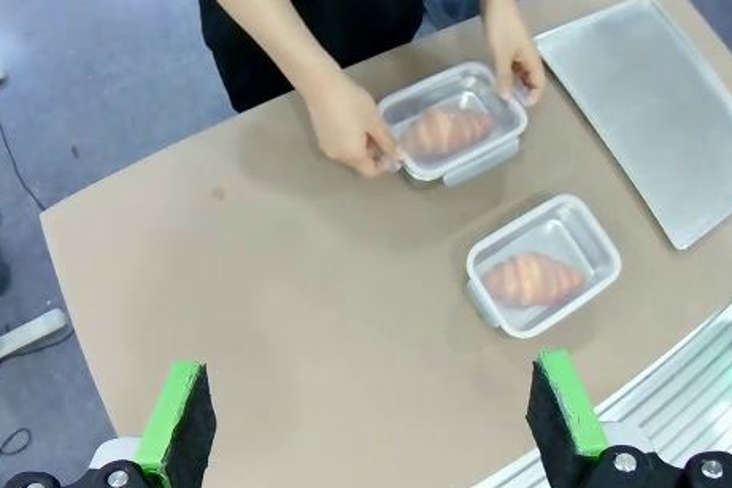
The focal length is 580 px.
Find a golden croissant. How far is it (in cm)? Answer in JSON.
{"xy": [532, 278], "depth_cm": 71.3}
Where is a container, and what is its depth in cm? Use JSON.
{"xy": [559, 231], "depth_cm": 77.3}
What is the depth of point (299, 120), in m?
0.816
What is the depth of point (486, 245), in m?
0.705
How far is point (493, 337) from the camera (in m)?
0.722
